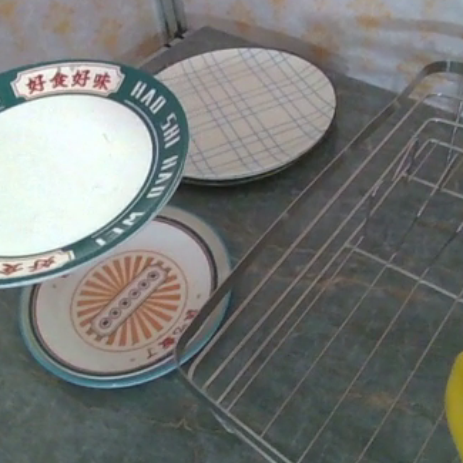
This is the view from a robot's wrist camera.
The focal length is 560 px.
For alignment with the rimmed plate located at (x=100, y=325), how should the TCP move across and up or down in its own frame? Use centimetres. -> 6.2 to the left, then 27.4 down
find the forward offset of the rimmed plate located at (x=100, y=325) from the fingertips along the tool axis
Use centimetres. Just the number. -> 32.3
